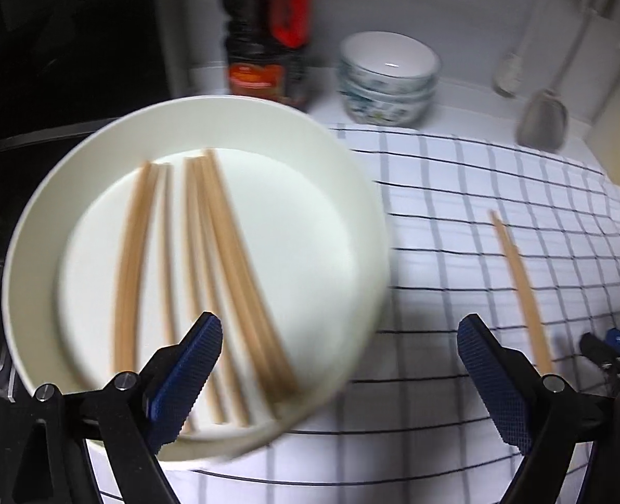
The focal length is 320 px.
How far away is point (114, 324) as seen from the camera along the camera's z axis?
20.7 centimetres

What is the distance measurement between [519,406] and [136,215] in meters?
0.293

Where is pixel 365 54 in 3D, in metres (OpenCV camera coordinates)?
(0.059, -0.224, 0.310)

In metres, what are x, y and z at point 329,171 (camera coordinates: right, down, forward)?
(0.016, -0.066, 0.258)

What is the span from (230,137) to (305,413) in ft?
0.830

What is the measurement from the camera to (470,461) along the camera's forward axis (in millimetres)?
182

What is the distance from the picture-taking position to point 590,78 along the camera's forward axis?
32.9cm

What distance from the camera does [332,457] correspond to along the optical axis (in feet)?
0.617

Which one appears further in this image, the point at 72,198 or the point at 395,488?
the point at 72,198

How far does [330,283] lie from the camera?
237mm

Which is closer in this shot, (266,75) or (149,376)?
(149,376)

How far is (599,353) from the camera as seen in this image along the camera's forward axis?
0.148 m

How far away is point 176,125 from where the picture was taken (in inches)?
10.80

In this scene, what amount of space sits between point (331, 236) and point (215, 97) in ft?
0.548

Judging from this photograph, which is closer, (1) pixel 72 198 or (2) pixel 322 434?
(2) pixel 322 434

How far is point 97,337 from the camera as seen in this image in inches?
7.83

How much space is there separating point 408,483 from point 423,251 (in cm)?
20.2
